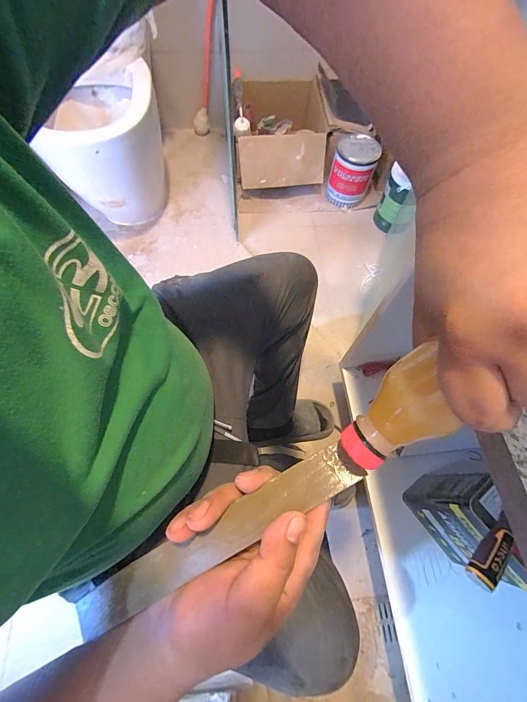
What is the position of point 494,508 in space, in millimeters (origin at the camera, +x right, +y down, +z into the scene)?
(357, 243, 487)

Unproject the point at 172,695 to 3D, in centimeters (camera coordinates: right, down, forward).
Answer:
(-5.4, 20.5, 18.7)

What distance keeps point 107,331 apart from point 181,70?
155.0cm

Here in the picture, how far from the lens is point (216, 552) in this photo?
8.25 inches

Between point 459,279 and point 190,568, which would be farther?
point 190,568

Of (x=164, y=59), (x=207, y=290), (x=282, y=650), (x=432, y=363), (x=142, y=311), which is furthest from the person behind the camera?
(x=164, y=59)

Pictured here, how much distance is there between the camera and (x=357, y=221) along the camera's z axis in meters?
1.338

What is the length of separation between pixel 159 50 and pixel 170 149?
0.333 metres

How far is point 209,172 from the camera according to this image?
1.363 m

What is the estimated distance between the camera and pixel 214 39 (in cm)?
115.4

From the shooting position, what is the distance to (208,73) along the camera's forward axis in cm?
128.1

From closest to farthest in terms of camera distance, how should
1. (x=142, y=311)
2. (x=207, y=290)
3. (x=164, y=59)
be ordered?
(x=142, y=311) → (x=207, y=290) → (x=164, y=59)

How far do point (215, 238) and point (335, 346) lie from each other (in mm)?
616

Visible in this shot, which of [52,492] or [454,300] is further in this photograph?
[52,492]

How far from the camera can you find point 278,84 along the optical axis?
138.0cm

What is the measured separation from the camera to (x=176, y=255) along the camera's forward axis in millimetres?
1203

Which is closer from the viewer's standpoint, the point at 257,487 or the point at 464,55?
the point at 464,55

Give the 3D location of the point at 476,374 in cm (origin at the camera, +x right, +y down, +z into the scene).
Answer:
(9.0, 1.0, 13.3)

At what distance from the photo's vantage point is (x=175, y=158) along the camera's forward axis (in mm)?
1386

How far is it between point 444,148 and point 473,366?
95 millimetres

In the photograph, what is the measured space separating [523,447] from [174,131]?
69.47 inches

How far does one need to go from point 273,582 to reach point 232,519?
48mm

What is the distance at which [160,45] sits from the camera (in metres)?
1.224
